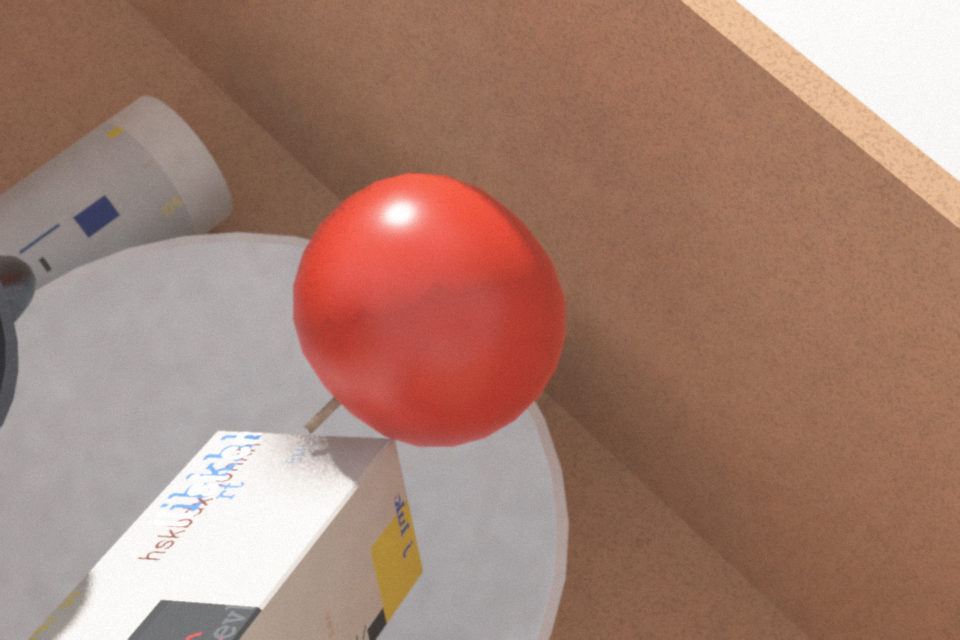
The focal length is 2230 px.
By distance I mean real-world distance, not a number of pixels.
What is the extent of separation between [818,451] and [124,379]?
21.2 centimetres

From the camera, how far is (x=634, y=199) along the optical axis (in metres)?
0.559

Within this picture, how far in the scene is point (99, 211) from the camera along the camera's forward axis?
66.0 centimetres

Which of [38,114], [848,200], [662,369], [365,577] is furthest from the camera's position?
[38,114]

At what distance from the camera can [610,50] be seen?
0.522m

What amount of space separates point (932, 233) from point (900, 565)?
0.133 meters

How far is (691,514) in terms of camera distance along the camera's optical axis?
2.147ft

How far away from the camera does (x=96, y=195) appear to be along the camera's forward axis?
2.167ft

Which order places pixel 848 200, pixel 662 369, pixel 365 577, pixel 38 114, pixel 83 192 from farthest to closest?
pixel 38 114, pixel 83 192, pixel 662 369, pixel 365 577, pixel 848 200

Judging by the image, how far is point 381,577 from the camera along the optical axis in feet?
1.736

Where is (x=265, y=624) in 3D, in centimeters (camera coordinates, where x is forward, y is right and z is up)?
(47.7, -4.6, -6.5)

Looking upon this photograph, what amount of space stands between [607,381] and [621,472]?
40 millimetres

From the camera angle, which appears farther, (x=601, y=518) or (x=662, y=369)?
(x=601, y=518)

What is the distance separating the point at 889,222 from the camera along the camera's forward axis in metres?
0.476

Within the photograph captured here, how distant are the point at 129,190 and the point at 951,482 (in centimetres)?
26.7

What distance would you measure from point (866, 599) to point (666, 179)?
0.137m

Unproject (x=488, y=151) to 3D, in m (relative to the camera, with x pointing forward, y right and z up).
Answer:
(0.608, 0.002, 0.046)

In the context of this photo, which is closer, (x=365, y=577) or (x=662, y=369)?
(x=365, y=577)

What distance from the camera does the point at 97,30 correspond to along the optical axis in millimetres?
747

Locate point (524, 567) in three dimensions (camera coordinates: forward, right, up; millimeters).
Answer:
(619, 12, -69)

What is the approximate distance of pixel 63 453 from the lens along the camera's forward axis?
25.63 inches

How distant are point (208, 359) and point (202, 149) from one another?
0.064m

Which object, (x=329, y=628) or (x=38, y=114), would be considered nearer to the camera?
(x=329, y=628)
